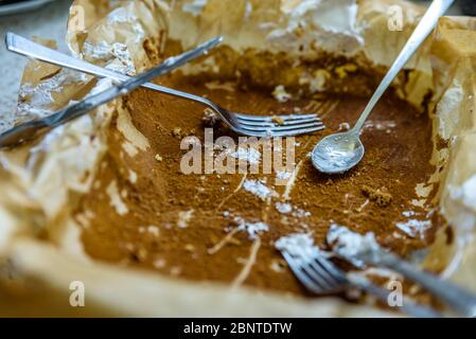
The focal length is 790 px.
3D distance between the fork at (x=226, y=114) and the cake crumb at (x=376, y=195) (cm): 10
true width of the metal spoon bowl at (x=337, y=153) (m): 0.03
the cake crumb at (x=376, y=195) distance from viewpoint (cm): 43
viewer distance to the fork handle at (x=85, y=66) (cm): 43
